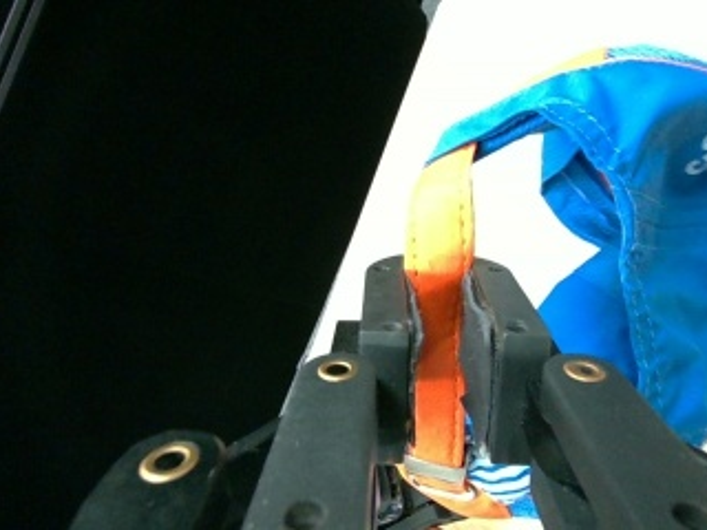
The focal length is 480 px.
How far is the spot at (330, 43) from me, looking through this camera (centimeters)? 126.3
How far is the spot at (241, 43) from me, looking through this camera (centimeters)? 113.4
How far is the spot at (378, 277) from me, looking through this camera (centimeters)? 10.3
How far is the spot at (230, 65) from me, looking through this camera (centimeters)? 113.0
